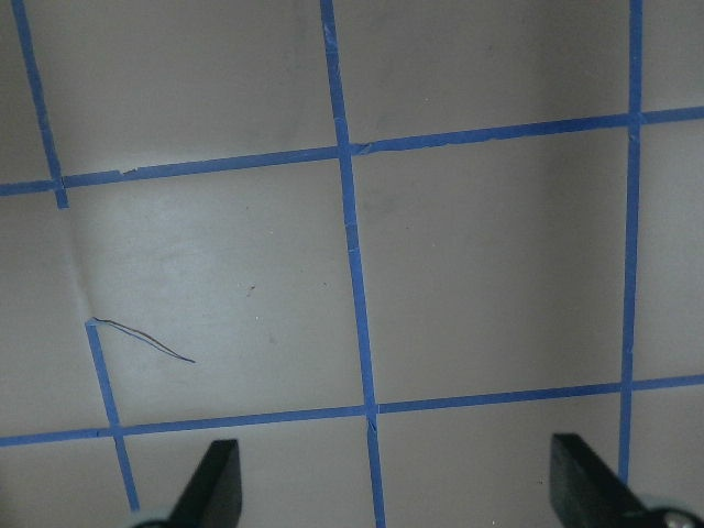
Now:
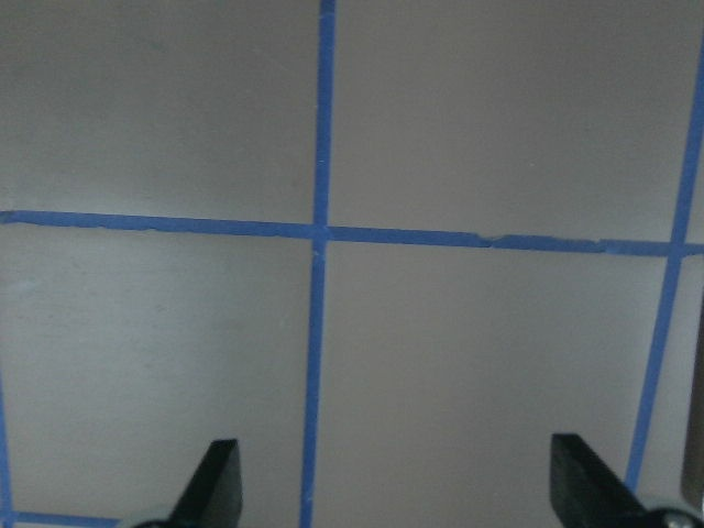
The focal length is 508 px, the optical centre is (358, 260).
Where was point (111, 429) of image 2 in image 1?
[458, 319]
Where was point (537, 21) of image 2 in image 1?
out of view
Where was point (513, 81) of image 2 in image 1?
out of view
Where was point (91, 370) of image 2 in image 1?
[441, 270]
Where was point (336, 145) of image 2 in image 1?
[646, 42]
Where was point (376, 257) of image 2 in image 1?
[682, 134]
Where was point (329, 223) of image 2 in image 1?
[642, 110]
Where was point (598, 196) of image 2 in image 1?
out of view
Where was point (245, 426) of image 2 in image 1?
[573, 298]
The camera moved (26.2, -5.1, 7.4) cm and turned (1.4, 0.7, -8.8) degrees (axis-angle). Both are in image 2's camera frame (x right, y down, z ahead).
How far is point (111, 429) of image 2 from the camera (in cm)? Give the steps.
In image 1: (458, 319)
Lens distortion: small
Corrected for the turn = (458, 319) rotated by (-1.4, -0.7, 8.8) degrees = (441, 346)
Shift in x = 441 − 111 = 330 px
Pixels from centre = 441 − 358 = 83 px
Depth = (focal length × move right − pixels from centre × move ahead) ÷ shift = (508 × 26.2 − 83 × 7.4) ÷ 330 = (13309.6 − 614.2) ÷ 330 = 12695.4 ÷ 330 = 38.5 cm
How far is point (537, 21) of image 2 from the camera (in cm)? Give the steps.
In image 1: out of view, so can't triangulate
Depth by eye ≈ 31.5 cm
